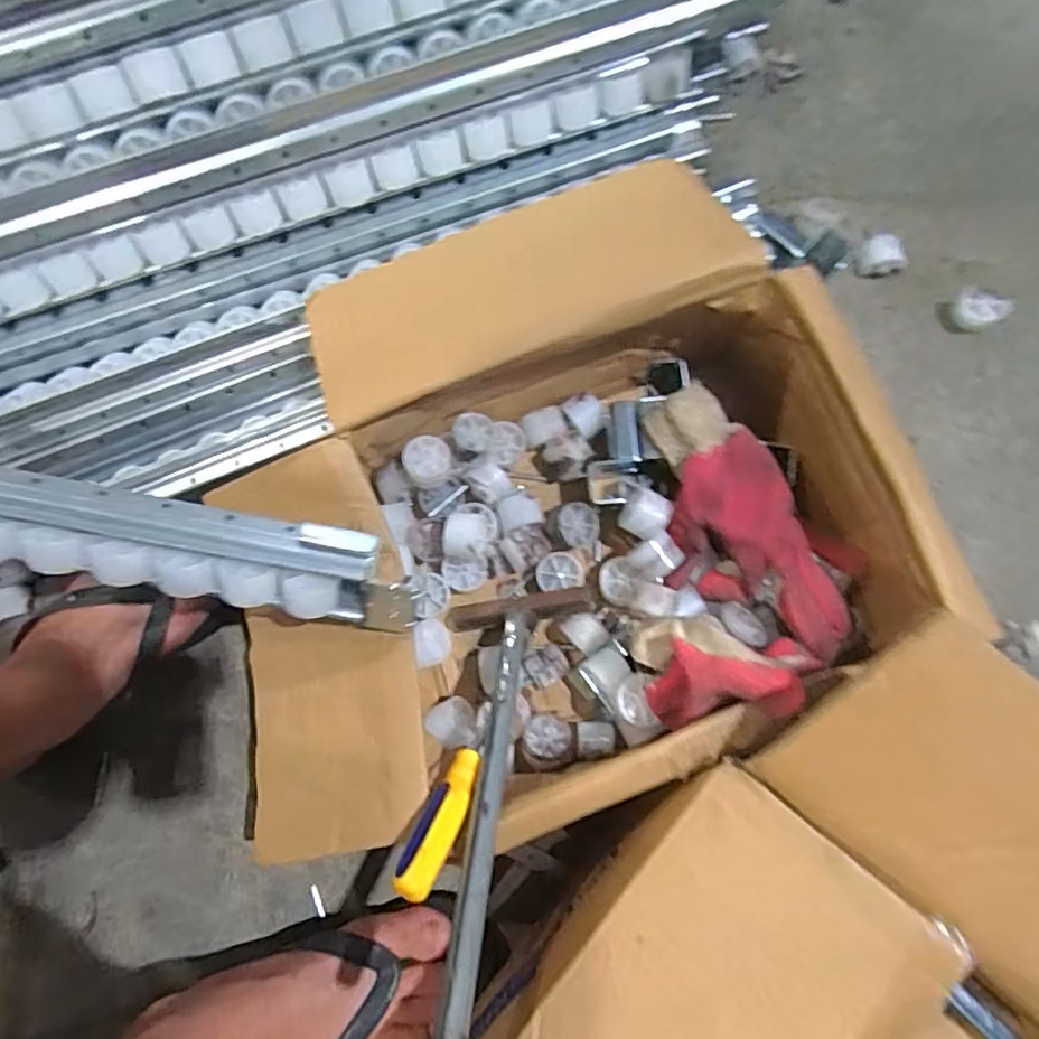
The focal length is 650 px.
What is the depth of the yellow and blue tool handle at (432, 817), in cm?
37.4
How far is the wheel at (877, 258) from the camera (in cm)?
57.3
